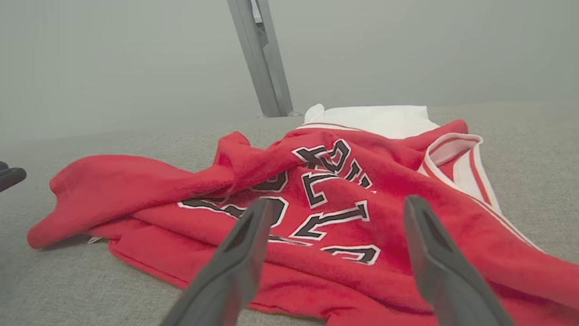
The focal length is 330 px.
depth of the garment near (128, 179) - 26 centimetres.
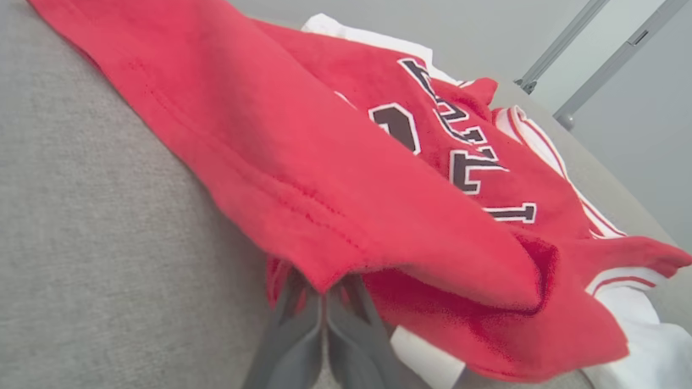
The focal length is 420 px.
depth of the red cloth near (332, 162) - 14 centimetres.
